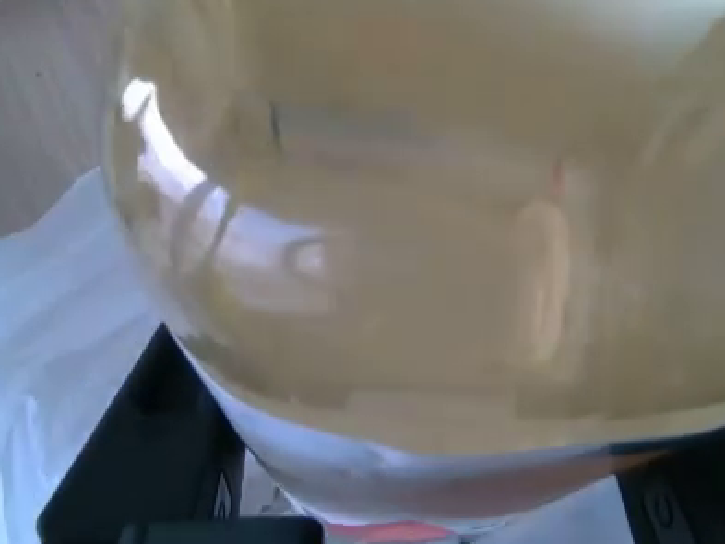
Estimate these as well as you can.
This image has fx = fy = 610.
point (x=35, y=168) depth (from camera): 33.6 cm
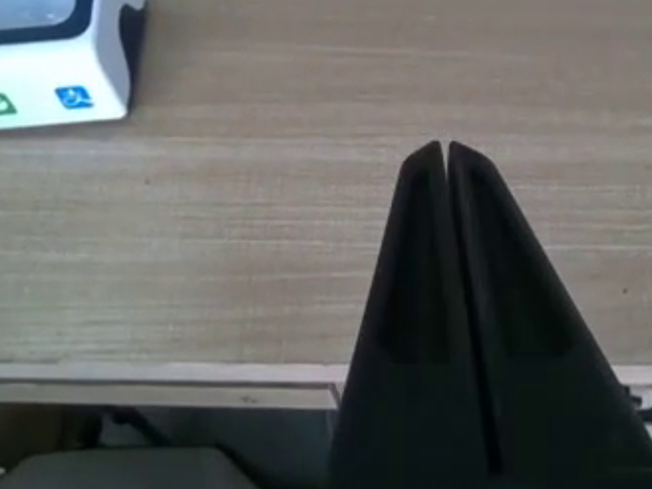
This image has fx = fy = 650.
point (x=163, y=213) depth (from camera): 35.6 cm
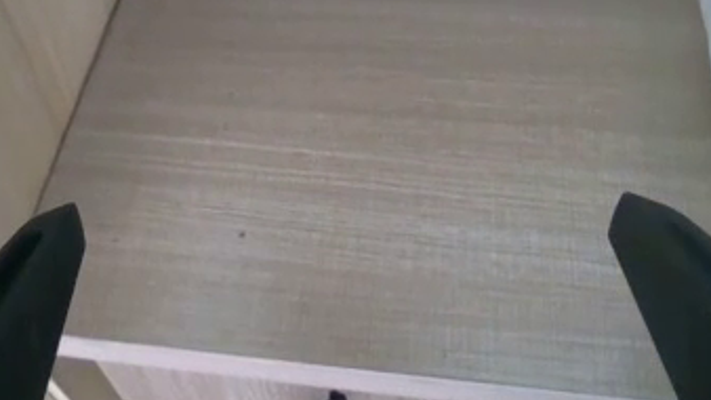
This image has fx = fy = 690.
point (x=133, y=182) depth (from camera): 35.9 cm
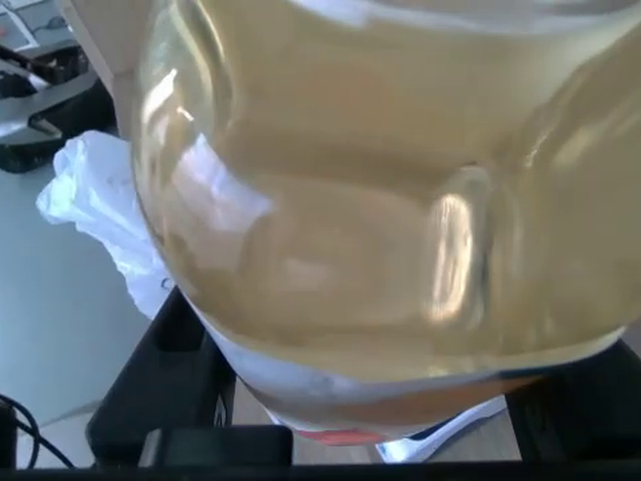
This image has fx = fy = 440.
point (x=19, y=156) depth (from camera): 156.9 cm
